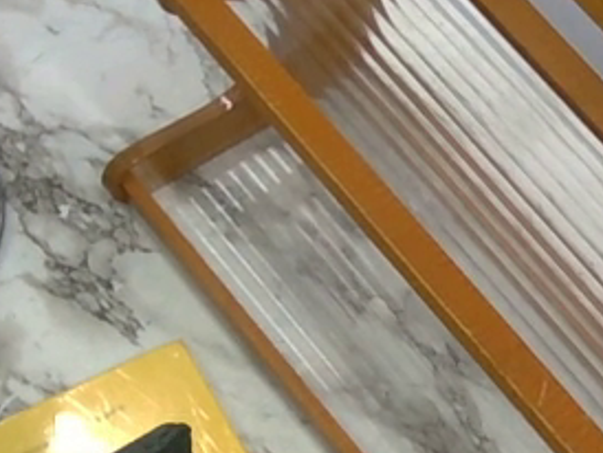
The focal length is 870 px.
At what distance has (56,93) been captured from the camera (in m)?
0.568

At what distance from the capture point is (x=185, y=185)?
54.5 cm

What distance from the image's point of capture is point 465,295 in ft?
1.161

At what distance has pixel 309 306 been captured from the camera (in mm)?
514

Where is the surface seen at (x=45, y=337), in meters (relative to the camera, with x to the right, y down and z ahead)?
(-0.136, 0.061, 0.495)

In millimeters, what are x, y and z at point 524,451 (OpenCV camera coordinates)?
(128, 130, 481)

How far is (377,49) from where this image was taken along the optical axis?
0.553m

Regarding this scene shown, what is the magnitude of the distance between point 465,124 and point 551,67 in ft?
0.545

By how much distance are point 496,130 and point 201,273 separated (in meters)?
0.219

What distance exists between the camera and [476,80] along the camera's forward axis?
57.7 centimetres

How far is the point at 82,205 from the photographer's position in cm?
53.4

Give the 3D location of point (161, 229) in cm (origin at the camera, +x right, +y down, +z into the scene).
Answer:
(-7.5, 0.3, 50.5)

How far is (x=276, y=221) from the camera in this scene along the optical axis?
53.9 cm

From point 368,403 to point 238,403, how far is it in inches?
2.83

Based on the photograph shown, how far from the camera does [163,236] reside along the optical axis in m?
0.507

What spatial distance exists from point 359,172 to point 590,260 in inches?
9.23
